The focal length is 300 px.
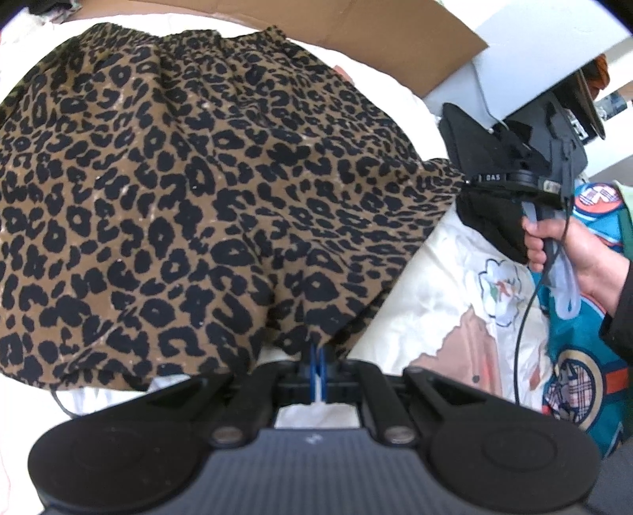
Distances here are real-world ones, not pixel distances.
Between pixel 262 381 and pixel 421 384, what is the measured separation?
0.162 feet

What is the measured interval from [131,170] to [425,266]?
0.314m

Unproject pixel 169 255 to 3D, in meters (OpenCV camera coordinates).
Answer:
(-0.117, -0.014, 0.210)

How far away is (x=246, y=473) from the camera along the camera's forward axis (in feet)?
0.148

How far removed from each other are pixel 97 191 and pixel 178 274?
0.106m

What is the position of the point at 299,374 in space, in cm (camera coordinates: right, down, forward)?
(-0.7, 3.6, 10.1)

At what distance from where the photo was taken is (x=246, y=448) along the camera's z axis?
53mm

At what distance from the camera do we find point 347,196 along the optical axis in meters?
0.304

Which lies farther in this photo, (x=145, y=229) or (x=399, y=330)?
(x=399, y=330)

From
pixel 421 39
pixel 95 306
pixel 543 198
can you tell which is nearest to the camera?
pixel 95 306

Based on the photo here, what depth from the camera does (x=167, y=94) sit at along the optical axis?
23.4cm

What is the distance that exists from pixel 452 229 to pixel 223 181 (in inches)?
11.48

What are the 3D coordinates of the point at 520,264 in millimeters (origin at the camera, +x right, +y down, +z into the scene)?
(341, -15, 408)

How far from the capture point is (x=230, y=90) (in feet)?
0.868

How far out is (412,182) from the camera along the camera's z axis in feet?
1.124

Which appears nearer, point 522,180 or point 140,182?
point 140,182

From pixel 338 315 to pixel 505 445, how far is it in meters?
0.189

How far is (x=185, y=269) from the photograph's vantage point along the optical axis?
0.209 meters

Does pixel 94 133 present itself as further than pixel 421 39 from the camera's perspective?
No

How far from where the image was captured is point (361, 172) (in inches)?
12.10

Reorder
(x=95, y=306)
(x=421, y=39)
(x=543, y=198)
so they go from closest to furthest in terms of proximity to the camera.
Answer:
1. (x=95, y=306)
2. (x=543, y=198)
3. (x=421, y=39)

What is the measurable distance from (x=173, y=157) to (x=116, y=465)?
9.31 inches

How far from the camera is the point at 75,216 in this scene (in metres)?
0.173
